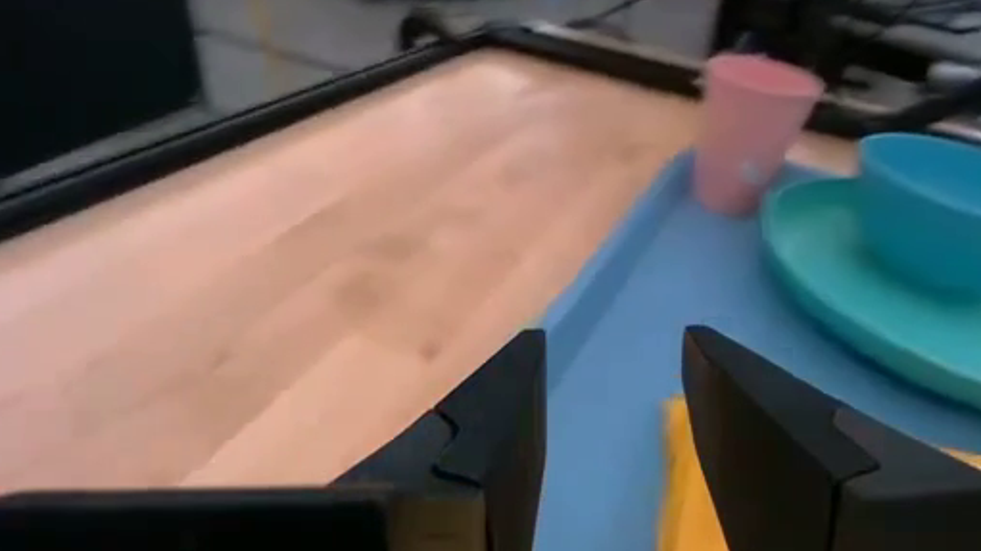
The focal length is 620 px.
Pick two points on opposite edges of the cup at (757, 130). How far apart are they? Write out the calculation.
Physical size ≈ 12.1 cm
Opposite edges: (747, 211), (767, 59)
Apparent size = √((767 − 747)² + (211 − 59)²) = 153 px
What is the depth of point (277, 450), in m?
0.261
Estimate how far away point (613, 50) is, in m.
0.828
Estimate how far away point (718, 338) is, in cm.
9.9
